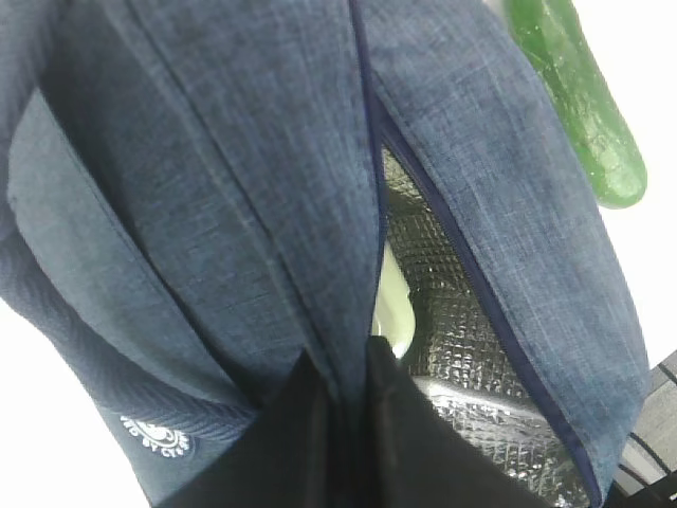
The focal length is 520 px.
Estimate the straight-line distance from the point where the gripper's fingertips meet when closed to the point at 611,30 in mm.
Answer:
256

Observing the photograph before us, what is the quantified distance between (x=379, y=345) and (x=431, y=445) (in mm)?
38

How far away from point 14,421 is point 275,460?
8.29 inches

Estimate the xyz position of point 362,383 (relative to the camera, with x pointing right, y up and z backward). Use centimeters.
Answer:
(0.4, -2.6, -9.4)

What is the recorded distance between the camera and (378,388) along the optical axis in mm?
94

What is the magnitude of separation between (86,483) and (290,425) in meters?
0.209

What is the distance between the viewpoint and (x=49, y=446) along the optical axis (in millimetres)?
233

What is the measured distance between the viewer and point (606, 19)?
0.905 feet

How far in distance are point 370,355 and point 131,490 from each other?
19.8 cm

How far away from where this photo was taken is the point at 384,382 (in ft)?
0.313

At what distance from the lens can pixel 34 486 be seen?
0.232m

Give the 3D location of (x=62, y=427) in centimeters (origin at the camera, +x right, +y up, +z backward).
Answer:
(-12.4, -8.4, -23.4)

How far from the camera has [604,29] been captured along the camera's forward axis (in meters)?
0.277

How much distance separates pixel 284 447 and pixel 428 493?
0.87 inches

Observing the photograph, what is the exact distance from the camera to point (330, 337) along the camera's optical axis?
0.304 feet

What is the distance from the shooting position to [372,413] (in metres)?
0.089

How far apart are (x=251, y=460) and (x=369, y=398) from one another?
0.028 meters

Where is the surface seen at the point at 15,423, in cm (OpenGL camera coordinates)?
(-14.2, -8.0, -22.7)

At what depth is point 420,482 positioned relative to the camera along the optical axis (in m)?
0.067
